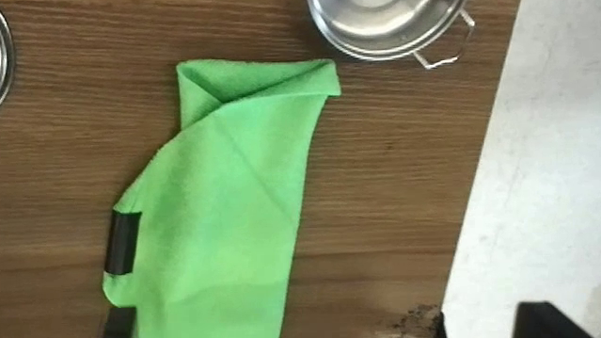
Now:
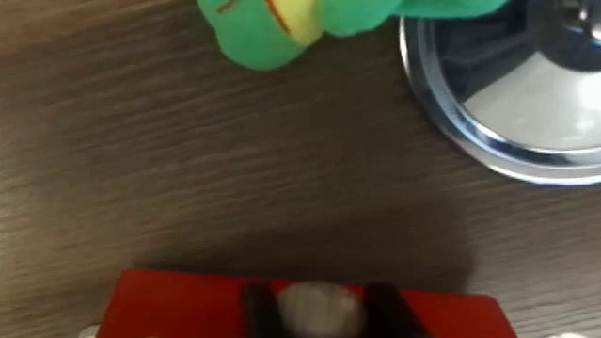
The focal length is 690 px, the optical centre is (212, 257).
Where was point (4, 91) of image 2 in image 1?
out of view
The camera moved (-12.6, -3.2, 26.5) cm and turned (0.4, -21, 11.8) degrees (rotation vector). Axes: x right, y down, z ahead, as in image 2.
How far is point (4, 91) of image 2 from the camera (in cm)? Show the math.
Match in image 1: out of view, so can't triangulate
Depth: about 20.1 cm
